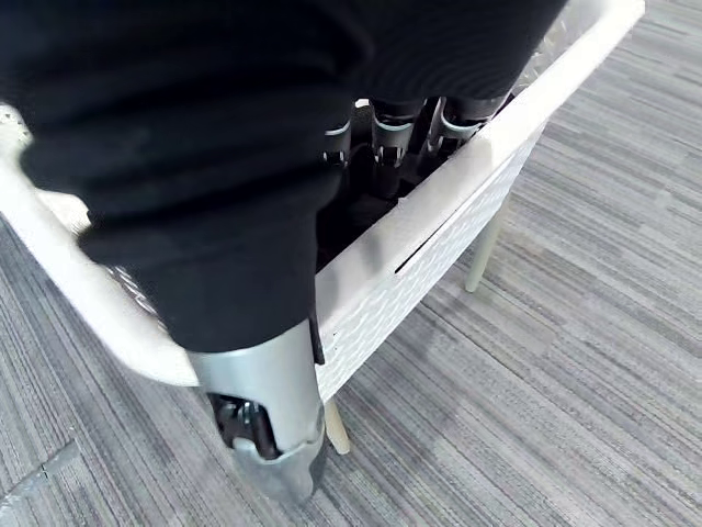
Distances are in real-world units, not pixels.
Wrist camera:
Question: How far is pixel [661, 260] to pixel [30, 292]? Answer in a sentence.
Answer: A straight line from pixel [661, 260] to pixel [30, 292] would be 143 centimeters long.

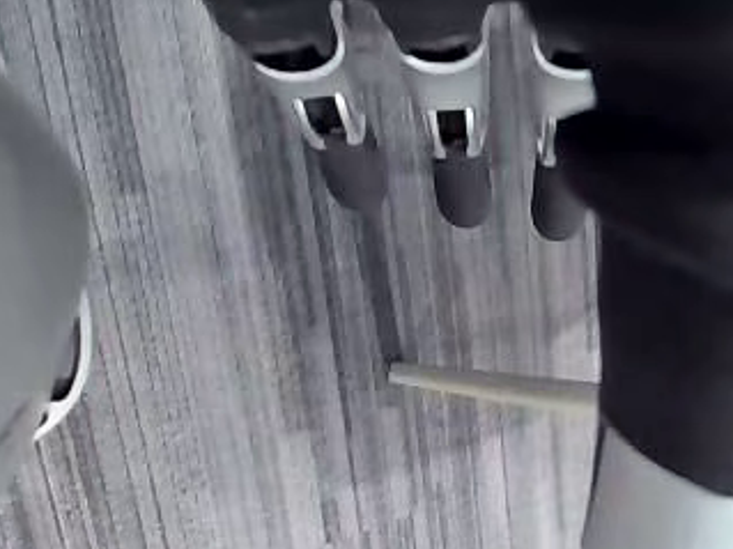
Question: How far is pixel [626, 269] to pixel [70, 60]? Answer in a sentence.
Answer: A straight line from pixel [626, 269] to pixel [70, 60] would be 61 centimeters long.

